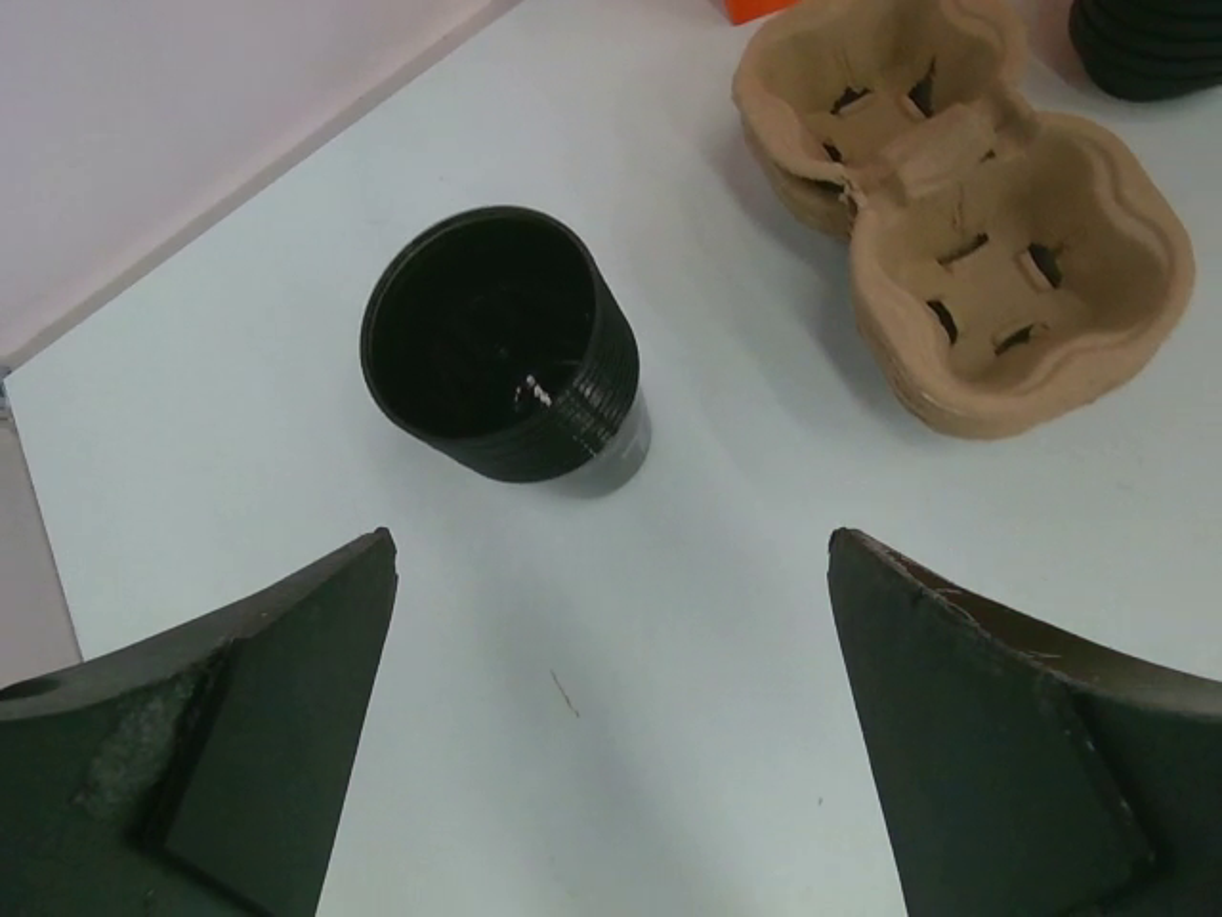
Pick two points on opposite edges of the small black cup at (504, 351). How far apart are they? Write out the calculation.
True span ≈ 9.8 cm
Opposite edges: (504, 207), (504, 480)
Span in pixels = 480 - 207 = 273 px
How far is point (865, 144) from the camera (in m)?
0.339
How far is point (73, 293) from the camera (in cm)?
50.8
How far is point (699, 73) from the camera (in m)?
0.433
